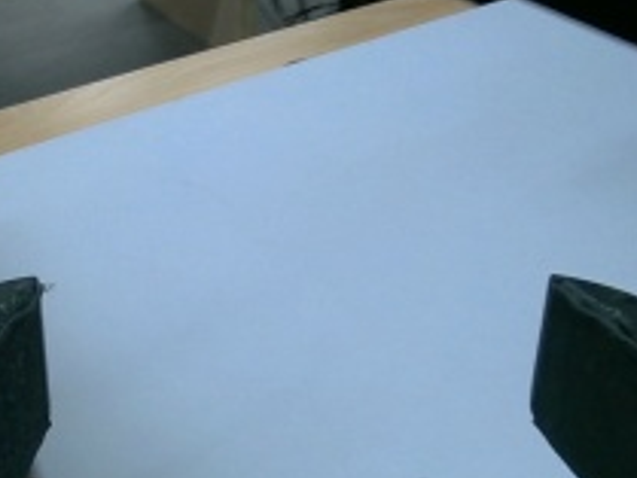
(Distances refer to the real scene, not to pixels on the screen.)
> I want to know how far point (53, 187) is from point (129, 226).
6.7 cm
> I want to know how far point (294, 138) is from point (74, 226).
17.2 cm
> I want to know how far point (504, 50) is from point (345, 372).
40.5 cm
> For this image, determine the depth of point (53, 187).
40.8 cm
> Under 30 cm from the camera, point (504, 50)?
Nope
